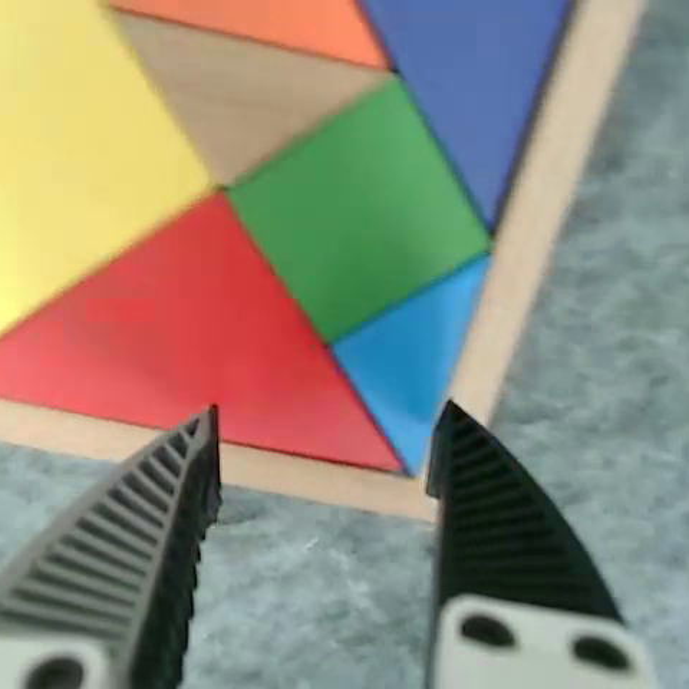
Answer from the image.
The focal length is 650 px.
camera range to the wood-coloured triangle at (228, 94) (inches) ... 4
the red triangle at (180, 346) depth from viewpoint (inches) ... 5
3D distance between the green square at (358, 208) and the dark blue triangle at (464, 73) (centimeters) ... 3
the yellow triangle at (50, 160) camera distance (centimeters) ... 12
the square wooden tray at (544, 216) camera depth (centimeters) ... 12
